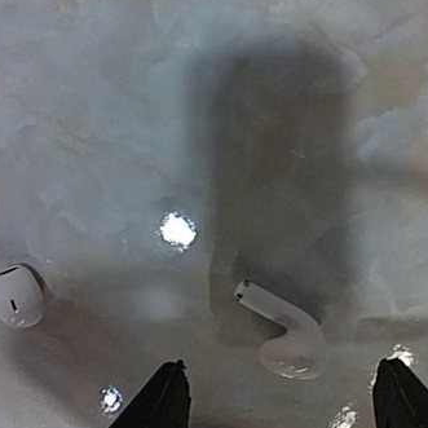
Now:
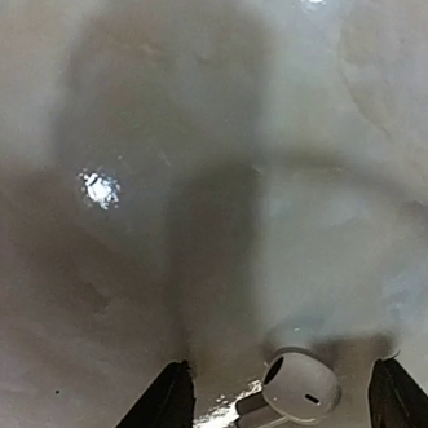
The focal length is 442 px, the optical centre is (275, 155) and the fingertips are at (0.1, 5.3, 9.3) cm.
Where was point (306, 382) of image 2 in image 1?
[19, 292]
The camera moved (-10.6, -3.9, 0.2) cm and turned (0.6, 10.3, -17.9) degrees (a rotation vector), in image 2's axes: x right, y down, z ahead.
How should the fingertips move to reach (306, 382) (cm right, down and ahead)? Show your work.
Match in image 1: (19, 292)
Lens distortion: too large to triangulate
Estimated depth: about 9.1 cm
Right of the camera: about 0.7 cm
Down from the camera: about 5.1 cm
From the fingertips = (right, down, depth) - fingertips = (0.7, 5.1, 9.1) - (0.1, 5.3, 9.3) = (0.6, -0.2, -0.2) cm
Between the fingers? yes
